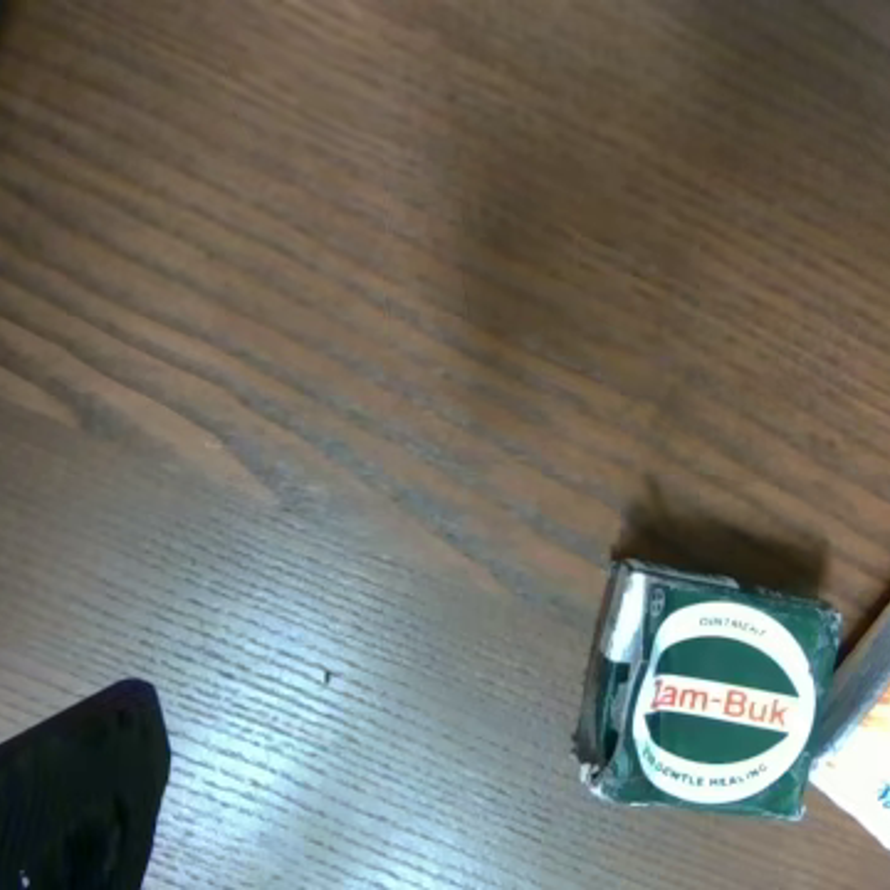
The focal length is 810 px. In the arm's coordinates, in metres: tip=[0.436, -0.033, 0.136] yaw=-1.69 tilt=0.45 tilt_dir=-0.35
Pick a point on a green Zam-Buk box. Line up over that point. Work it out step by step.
Green Zam-Buk box: at (708, 678)
Where the gripper would land: (491, 550)
Error right in the picture ≈ 0.057 m
Error up in the picture ≈ -0.030 m
Picture right, in the arm's axes = (cos(yaw), sin(yaw)) = (cos(-1.69), sin(-1.69)) = (-0.119, -0.993)
Picture up, in the arm's axes = (-sin(yaw), cos(yaw)) = (0.993, -0.119)
Move = error right × picture right + error up × picture up = 0.057 × (-0.119, -0.993) + (-0.030) × (0.993, -0.119) = (-0.037, -0.053) m
Goal = tip + move = (0.436, -0.033) + (-0.037, -0.053) = (0.399, -0.086) m
Distance to move = √((-0.037)² + (-0.053)²) = 0.065 m
Lined up to begin with (within 0.02 m)? 0.065 ≥ 0.02, so no
